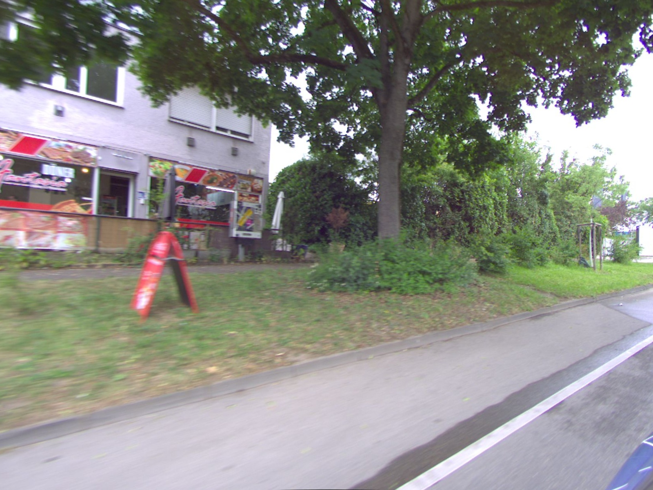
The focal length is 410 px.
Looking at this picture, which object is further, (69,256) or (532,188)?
(532,188)

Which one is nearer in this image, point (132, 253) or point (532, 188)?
point (132, 253)

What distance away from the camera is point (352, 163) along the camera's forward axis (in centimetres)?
1575

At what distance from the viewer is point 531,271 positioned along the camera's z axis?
489 inches

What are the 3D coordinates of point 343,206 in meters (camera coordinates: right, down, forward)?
(0.71, -1.56, 16.94)

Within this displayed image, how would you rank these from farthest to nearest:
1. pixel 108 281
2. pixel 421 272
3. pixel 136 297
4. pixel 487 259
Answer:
1. pixel 487 259
2. pixel 421 272
3. pixel 108 281
4. pixel 136 297

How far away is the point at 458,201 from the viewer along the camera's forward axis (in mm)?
19691

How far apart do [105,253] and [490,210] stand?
54.0 feet

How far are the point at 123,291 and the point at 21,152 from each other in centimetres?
839

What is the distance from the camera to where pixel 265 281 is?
7508 millimetres

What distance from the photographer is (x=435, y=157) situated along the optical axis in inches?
591

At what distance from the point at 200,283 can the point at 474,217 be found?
15.2 metres

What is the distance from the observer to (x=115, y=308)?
528 cm

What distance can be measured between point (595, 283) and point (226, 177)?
13033 mm

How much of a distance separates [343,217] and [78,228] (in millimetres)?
8408

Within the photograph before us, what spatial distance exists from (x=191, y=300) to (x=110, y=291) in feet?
5.04

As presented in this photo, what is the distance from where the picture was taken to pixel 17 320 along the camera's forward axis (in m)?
4.53

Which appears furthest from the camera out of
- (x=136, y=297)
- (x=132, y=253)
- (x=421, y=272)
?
(x=132, y=253)

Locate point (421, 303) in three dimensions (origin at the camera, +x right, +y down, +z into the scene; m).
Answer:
(1.70, 1.00, 7.22)

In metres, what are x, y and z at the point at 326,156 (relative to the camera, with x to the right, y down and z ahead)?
(-0.01, -3.37, 15.94)

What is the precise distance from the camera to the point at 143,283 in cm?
658

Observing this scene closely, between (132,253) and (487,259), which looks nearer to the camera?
(132,253)

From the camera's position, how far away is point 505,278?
11081 millimetres
